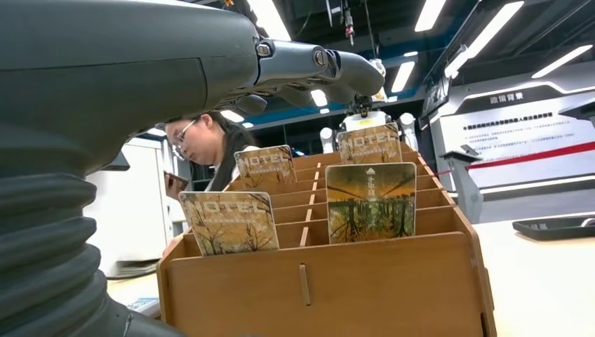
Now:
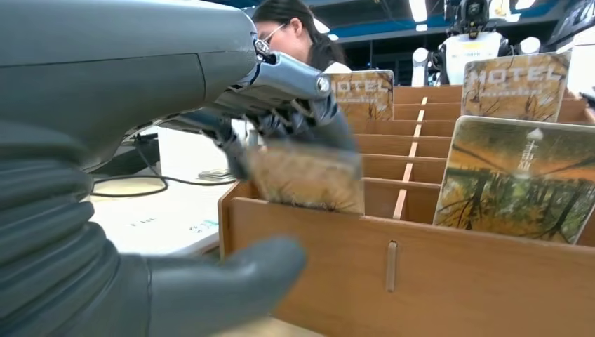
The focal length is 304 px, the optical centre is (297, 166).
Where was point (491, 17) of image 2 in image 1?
[374, 100]
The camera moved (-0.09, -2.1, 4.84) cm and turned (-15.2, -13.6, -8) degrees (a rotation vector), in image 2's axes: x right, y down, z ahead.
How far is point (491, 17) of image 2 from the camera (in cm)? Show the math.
Same point in image 1: (374, 100)
Lens distortion: small
Corrected for the turn = (374, 100) rotated by (15.2, 13.6, 8) degrees = (488, 16)
Disparity in x = 488 - 491 = -3 px, too small to triangulate
Estimated depth ~ 159.7 cm
